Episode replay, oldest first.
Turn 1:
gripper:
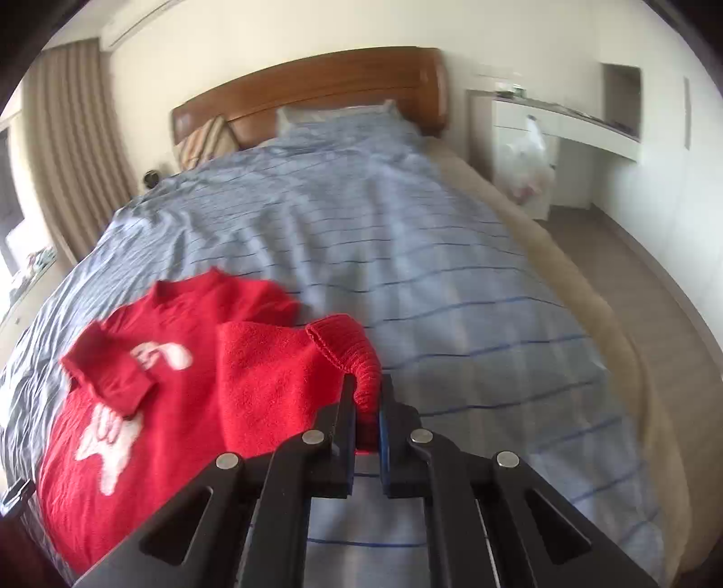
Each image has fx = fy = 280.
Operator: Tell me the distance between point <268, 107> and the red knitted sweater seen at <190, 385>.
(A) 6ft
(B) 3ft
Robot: A
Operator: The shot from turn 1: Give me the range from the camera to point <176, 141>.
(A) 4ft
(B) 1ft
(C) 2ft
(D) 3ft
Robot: A
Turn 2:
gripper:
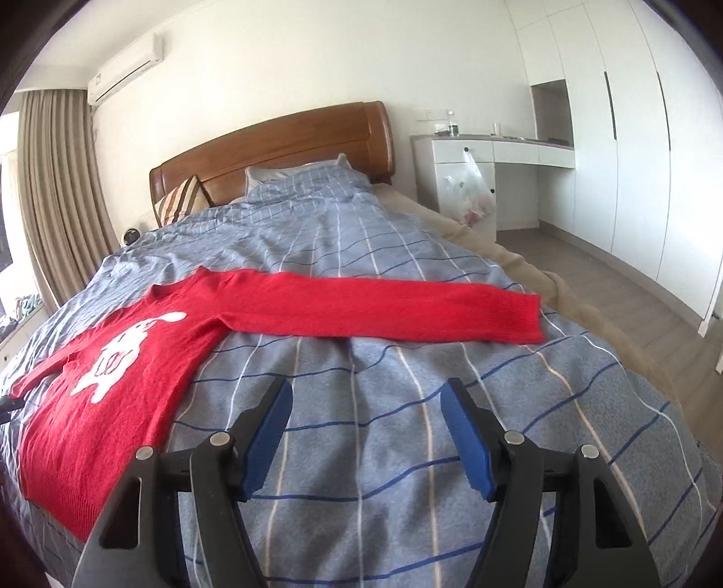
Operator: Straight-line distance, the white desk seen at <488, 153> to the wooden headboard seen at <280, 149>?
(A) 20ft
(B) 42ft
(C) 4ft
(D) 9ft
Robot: C
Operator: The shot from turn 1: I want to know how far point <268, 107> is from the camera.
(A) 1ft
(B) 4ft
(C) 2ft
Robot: B
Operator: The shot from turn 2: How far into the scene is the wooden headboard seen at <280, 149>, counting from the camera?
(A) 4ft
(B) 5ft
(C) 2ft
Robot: B
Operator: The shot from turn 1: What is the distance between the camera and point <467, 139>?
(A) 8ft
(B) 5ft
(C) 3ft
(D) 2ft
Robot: B
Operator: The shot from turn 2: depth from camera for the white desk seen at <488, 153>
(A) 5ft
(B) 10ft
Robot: A
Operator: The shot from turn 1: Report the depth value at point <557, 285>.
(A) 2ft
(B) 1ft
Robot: B
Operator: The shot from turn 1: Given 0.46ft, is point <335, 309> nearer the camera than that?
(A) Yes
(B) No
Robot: B
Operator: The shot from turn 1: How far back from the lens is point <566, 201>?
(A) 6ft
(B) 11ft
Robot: A
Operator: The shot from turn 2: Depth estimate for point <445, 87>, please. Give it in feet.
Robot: 5ft.
